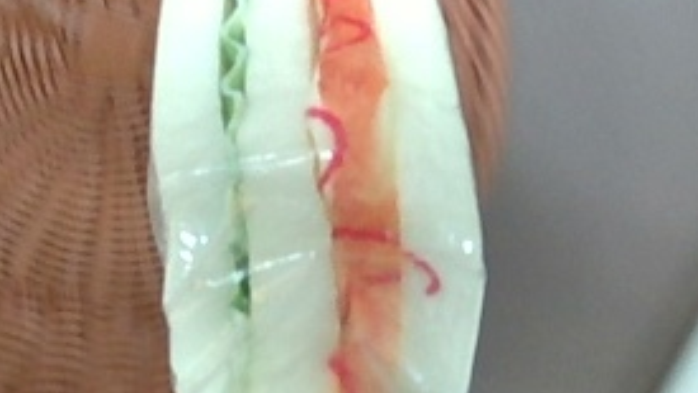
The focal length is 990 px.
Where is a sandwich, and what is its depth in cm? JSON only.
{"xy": [310, 282], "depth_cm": 13.0}
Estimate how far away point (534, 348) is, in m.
0.418
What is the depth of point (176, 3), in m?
0.151
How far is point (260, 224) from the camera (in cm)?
13.2
